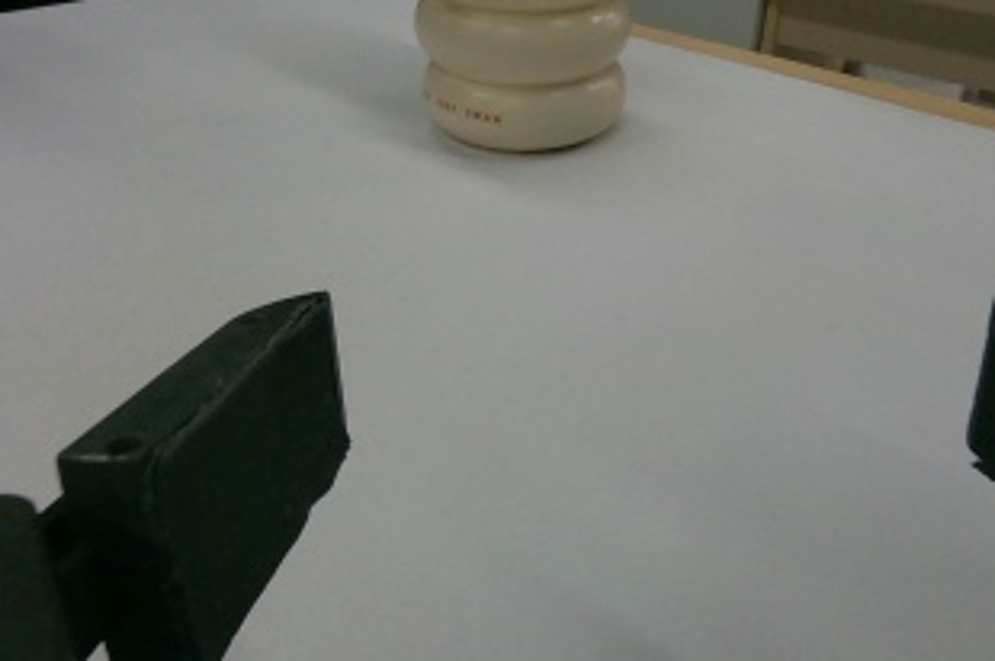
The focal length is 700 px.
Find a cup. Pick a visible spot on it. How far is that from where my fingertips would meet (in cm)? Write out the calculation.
Where the fingertips would meet: at (647, 315), depth ≈ 11.2 cm
Cup: at (527, 27), depth ≈ 29.7 cm
Forward = object depth - fingertip depth = 29.7 - 11.2 = 18.5 cm
Right of the fingertips ≈ -3.6 cm
Down from the fingertips ≈ -11.2 cm
Straight-line distance = √(forward² + right² + down²) = √(18.5² + (-3.6)² + (-11.2)²) = 21.9 cm
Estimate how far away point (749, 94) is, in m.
0.41
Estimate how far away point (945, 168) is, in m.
0.34
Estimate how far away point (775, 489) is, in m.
0.18
